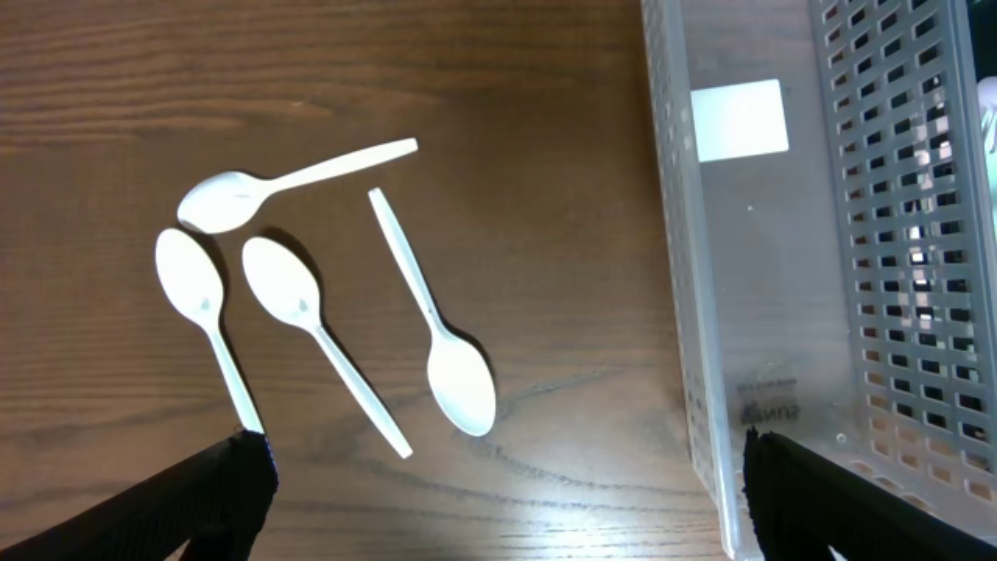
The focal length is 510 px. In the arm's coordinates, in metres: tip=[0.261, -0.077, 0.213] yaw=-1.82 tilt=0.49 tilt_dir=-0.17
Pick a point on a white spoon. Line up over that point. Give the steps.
White spoon: at (189, 273)
Going straight down, the gripper lands at: (516, 347)
Error right in the image ~ -0.213 m
Error up in the image ~ 0.046 m
Image right, in the arm's axes = (cos(yaw), sin(yaw)) = (cos(-1.82), sin(-1.82)) = (-0.247, -0.969)
Image up, in the arm's axes = (-sin(yaw), cos(yaw)) = (0.969, -0.247)
Move = error right * image right + error up * image up = -0.213 * (-0.247, -0.969) + 0.046 * (0.969, -0.247) = (0.097, 0.195) m
Target = tip + move = (0.261, -0.077) + (0.097, 0.195) = (0.358, 0.118) m
Distance to move = sqrt(0.097**2 + 0.195**2) = 0.218 m
Lined up before the move (within 0.02 m)? 0.218 >= 0.02, so no
